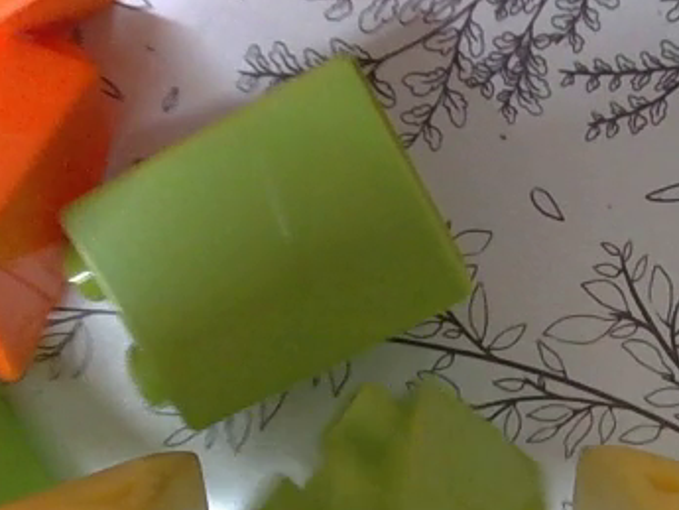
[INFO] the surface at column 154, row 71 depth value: 100 millimeters
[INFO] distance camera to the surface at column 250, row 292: 90 millimeters
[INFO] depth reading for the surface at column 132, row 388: 111 millimeters
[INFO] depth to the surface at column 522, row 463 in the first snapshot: 103 millimeters
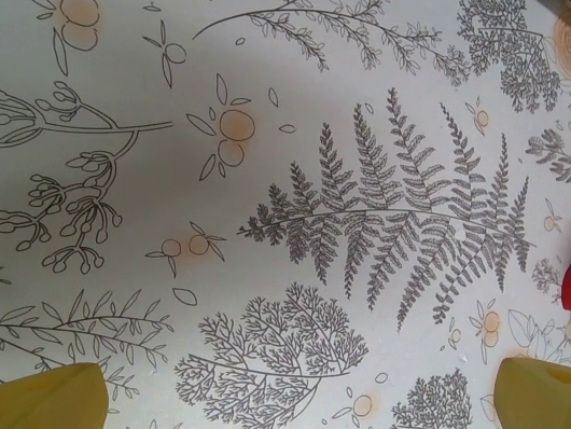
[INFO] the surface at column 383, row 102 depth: 176 millimeters
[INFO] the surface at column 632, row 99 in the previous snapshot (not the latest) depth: 96 millimeters
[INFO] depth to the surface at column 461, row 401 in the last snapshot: 194 millimeters
